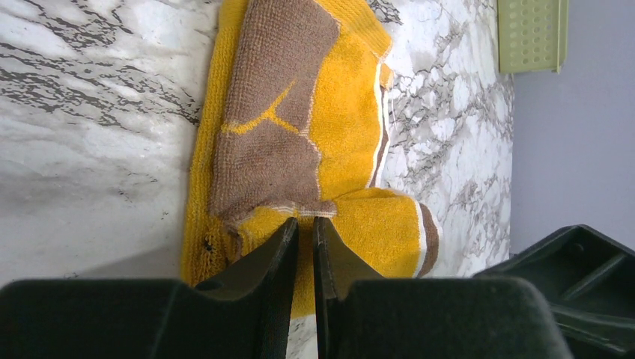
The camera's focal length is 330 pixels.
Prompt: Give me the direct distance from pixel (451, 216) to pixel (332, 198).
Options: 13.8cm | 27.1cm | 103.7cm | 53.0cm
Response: 27.1cm

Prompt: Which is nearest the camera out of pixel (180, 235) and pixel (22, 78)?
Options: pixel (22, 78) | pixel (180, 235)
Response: pixel (22, 78)

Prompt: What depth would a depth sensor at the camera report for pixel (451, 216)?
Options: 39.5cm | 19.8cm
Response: 39.5cm

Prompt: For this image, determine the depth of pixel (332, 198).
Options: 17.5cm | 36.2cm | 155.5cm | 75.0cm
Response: 17.5cm

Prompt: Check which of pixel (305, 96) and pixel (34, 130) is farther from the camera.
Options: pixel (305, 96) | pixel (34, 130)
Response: pixel (305, 96)

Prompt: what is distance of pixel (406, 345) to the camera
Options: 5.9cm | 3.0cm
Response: 3.0cm

